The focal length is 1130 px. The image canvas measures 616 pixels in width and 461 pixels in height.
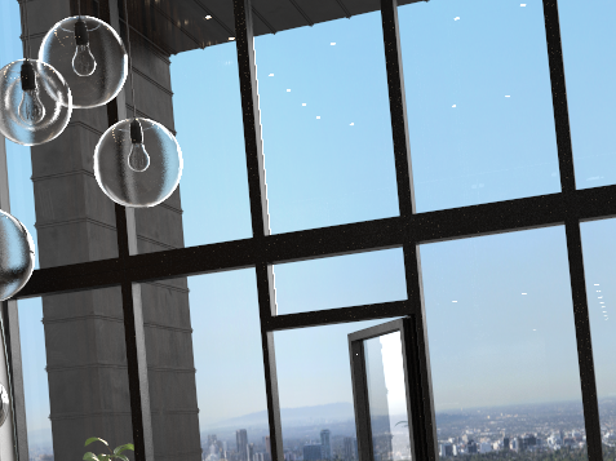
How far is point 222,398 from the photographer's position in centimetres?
660

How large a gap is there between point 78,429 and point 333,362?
17700 millimetres

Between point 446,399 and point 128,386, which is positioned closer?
point 446,399

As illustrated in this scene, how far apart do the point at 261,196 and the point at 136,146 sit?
12.0ft

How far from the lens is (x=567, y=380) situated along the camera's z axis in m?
6.10

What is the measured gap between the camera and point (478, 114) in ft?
21.1

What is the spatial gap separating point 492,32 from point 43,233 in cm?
293

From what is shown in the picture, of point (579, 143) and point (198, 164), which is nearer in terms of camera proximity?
point (579, 143)

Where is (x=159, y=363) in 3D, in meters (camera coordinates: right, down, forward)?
(-0.89, 0.80, 6.73)

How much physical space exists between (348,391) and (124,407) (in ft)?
58.1

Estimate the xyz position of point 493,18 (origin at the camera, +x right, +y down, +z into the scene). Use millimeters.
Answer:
(1002, -1135, 6494)

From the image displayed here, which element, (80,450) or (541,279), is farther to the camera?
(80,450)

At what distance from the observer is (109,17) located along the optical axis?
703 cm

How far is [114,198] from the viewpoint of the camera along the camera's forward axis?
300 centimetres

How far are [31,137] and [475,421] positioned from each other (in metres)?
4.20

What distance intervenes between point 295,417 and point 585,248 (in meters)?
18.6

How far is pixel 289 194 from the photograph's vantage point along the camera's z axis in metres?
6.66

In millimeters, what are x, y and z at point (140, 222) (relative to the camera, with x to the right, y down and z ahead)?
(-1024, -47, 6897)

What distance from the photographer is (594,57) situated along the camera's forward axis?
6.32 metres

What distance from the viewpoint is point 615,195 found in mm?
6074

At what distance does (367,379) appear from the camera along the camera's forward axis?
6.95 metres
